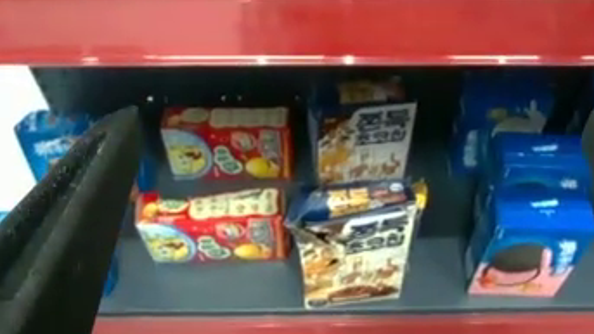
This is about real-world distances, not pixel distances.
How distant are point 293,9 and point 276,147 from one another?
1.260 ft

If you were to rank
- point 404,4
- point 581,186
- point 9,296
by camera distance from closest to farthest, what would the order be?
point 9,296, point 404,4, point 581,186

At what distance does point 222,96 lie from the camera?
2.283 ft

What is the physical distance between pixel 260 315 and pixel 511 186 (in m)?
0.277

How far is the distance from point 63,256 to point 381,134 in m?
0.513

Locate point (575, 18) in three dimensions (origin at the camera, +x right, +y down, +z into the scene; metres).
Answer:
(0.135, -0.072, 0.265)

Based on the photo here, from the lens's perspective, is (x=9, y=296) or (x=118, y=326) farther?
(x=118, y=326)

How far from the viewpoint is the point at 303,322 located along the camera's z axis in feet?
1.838

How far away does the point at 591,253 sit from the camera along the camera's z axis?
610 millimetres

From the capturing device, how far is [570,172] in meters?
0.534

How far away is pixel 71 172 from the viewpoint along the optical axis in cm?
10.5

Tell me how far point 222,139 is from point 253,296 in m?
0.179

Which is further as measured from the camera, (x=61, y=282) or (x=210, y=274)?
(x=210, y=274)

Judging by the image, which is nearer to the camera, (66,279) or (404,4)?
(66,279)

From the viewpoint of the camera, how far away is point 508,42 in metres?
0.269

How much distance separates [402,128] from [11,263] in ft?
1.713

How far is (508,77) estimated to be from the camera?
2.045ft

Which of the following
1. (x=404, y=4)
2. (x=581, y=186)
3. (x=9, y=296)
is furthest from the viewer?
(x=581, y=186)

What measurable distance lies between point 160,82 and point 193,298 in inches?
10.53

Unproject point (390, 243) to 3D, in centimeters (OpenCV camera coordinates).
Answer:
(8.5, 6.8, 50.4)

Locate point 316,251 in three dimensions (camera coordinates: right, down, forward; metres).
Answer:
(0.017, 0.074, 0.495)

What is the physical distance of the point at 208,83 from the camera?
68.6cm

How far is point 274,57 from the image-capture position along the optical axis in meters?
0.270
